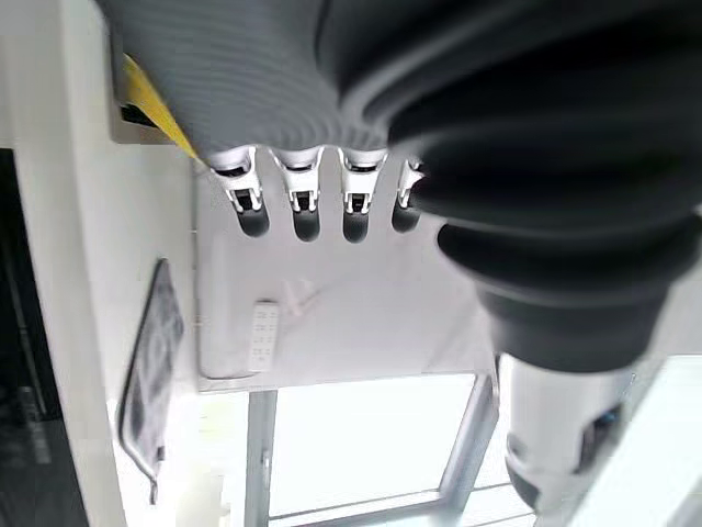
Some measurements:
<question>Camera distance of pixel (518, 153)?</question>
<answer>It's roughly 64mm from the lens.</answer>
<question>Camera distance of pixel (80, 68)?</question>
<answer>It's roughly 266mm from the lens.</answer>
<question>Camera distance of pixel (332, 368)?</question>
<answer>It's roughly 1086mm from the lens.</answer>
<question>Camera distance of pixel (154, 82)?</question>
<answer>It's roughly 91mm from the lens.</answer>
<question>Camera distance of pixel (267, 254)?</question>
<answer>It's roughly 897mm from the lens.</answer>
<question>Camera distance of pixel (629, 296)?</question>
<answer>It's roughly 97mm from the lens.</answer>
